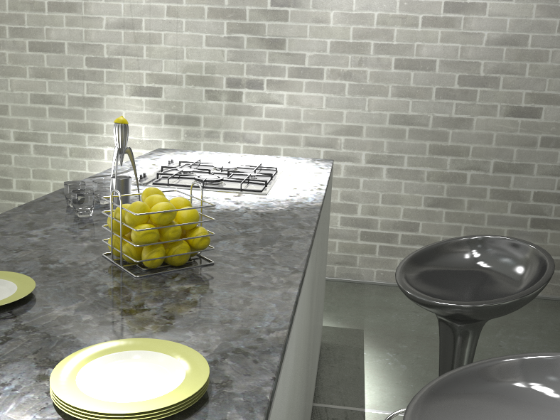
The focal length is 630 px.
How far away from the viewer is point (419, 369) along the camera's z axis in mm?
3105

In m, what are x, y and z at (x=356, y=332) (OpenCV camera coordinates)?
(0.42, 0.68, 3.49)

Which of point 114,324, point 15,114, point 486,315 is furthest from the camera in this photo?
point 15,114

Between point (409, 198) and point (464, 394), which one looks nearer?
point (464, 394)

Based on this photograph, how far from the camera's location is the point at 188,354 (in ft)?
3.10

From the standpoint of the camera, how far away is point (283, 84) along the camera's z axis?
4072mm

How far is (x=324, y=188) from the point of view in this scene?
2.39 m

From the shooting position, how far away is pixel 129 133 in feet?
14.0

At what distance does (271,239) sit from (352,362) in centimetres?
166

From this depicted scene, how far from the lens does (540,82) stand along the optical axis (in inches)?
153

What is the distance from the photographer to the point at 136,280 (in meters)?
1.33

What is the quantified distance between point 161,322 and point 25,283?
32 cm

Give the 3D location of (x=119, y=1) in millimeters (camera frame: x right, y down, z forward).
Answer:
(-1047, -1354, 4082)

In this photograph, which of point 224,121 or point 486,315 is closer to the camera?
point 486,315

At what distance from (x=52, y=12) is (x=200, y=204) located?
2.77m

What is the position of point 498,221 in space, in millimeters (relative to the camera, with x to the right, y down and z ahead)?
(1419, 74, 4101)

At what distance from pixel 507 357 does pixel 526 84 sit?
2.99m

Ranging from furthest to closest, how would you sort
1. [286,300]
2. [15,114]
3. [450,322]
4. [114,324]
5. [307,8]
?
[15,114] > [307,8] > [450,322] > [286,300] > [114,324]

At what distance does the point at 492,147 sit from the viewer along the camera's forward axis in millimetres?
3999

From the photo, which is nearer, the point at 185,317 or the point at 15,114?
the point at 185,317

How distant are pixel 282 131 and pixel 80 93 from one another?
140cm

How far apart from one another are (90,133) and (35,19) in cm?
82

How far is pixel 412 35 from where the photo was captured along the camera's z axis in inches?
154
